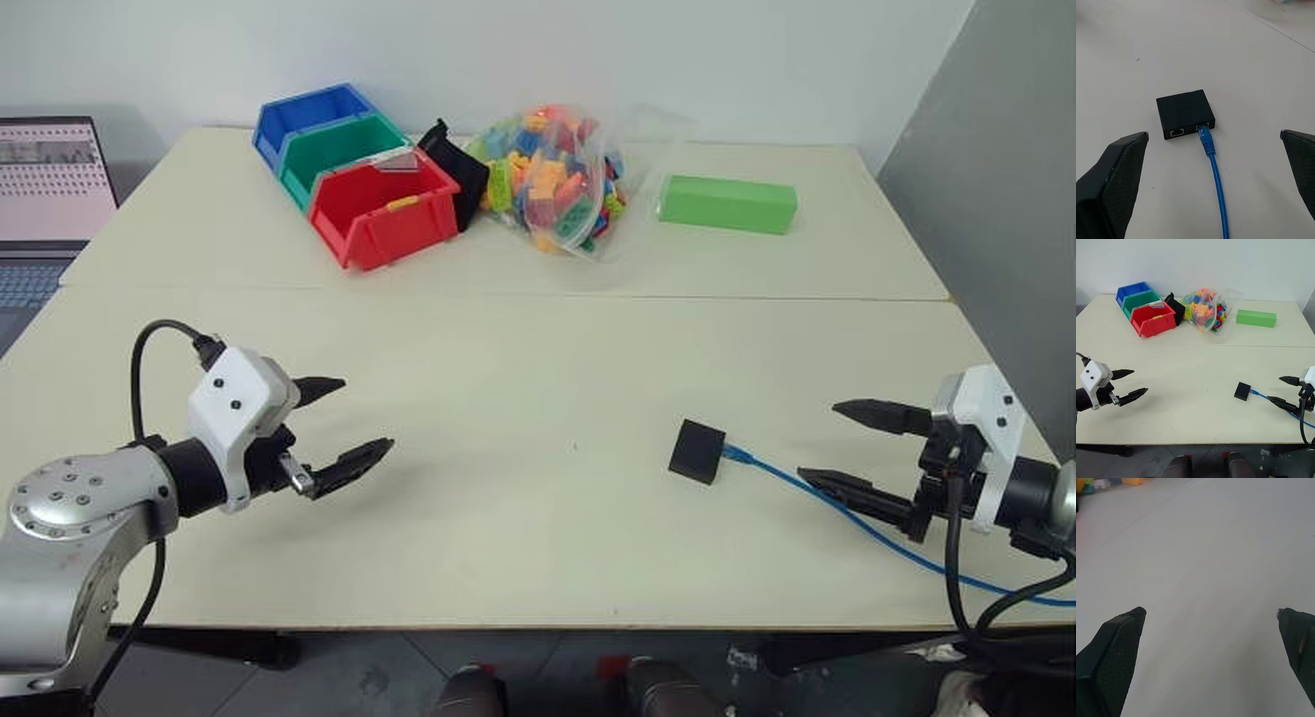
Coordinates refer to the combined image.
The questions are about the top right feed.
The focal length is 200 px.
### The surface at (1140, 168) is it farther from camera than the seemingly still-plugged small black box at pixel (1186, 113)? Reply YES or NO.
NO.

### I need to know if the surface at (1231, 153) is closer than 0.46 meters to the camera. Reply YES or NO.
YES.

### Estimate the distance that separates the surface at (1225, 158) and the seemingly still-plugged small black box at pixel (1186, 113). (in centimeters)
6.0

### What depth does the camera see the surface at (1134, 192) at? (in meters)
0.080

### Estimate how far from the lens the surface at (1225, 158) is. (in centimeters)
19.1

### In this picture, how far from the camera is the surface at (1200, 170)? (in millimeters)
184

